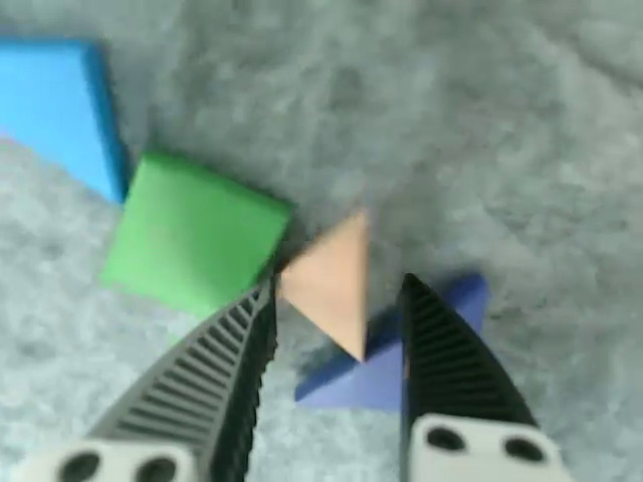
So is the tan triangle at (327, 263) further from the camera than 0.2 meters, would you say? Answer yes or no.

No.

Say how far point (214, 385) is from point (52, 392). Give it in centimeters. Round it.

8 centimeters.

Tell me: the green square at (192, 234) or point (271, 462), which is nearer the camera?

The green square at (192, 234).

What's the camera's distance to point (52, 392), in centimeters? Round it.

14 centimeters.

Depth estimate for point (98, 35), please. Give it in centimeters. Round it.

9 centimeters.

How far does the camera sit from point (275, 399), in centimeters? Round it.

15 centimeters.

